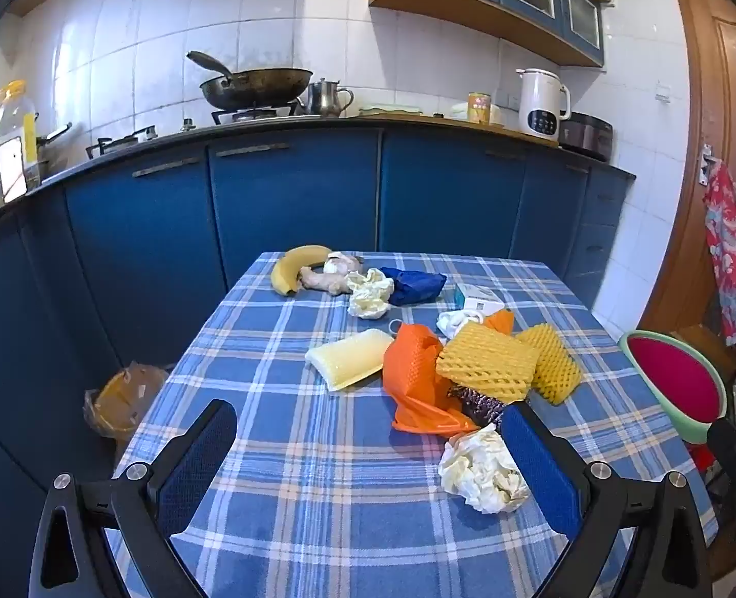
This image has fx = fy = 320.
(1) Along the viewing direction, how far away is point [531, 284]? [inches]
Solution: 18.9 inches.
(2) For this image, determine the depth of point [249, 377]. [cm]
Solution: 29.0 centimetres.
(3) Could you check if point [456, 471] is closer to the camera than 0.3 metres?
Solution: Yes.
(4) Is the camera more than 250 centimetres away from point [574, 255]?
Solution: No.
